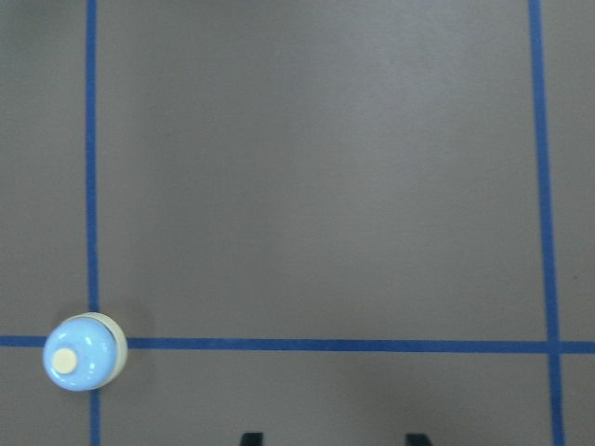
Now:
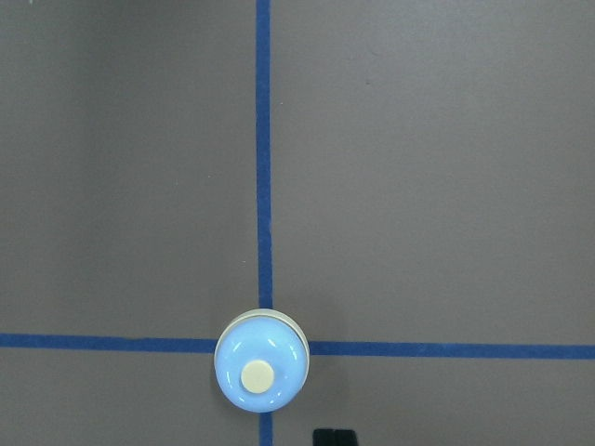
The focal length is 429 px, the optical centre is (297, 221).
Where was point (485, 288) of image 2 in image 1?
[261, 294]
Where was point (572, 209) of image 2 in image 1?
[328, 230]
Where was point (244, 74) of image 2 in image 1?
[79, 131]
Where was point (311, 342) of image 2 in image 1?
[129, 338]
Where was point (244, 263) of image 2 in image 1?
[78, 276]
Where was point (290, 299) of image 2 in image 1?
[112, 304]
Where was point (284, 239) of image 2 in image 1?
[108, 257]
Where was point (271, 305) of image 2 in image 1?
[97, 309]
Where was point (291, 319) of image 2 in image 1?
[111, 319]
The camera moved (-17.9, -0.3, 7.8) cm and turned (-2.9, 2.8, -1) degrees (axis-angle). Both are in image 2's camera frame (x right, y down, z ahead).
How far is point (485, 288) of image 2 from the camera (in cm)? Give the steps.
In image 1: (261, 294)
Lens distortion: small
Without the rotation = (261, 294) rotated by (2.9, -2.8, 1) degrees = (239, 271)
Disparity in x = 239 - 485 = -246 px
Pixels from centre = 239 - 297 = -58 px
Depth = (focal length · move right - pixels from centre · move ahead) / disparity = (429 · (-17.9) - (-58) · 7.8) / (-246) = (-7679.1 - (-452.4)) / (-246) = -7226.7 / (-246) = 29.4 cm
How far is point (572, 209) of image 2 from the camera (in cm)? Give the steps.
In image 1: (328, 230)
Lens distortion: small
Without the rotation = (328, 230) rotated by (2.9, -2.8, 1) degrees = (307, 209)
Disparity in x = 307 - 572 = -265 px
Pixels from centre = 307 - 297 = 10 px
Depth = (focal length · move right - pixels from centre · move ahead) / disparity = (429 · (-17.9) - 10 · 7.8) / (-265) = (-7679.1 - 78) / (-265) = -7757.1 / (-265) = 29.3 cm
